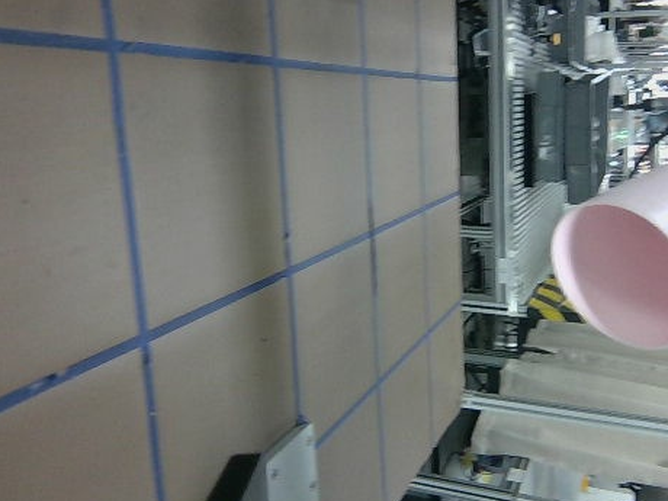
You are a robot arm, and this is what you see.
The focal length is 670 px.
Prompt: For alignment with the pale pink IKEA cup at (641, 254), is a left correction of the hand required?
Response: No.

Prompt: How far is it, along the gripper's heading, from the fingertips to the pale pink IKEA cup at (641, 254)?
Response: Close to 10.5 in.

